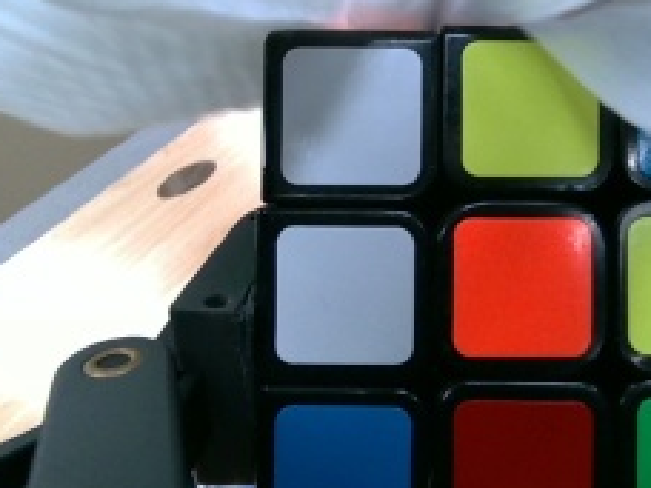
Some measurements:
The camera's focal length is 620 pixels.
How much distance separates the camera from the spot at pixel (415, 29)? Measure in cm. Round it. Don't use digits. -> seven centimetres
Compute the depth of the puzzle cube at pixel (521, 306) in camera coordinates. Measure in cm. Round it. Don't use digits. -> seven centimetres
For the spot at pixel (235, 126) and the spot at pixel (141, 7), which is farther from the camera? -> the spot at pixel (235, 126)
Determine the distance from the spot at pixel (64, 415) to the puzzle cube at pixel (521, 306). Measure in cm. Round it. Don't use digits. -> five centimetres
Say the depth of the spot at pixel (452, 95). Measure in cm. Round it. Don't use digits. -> seven centimetres
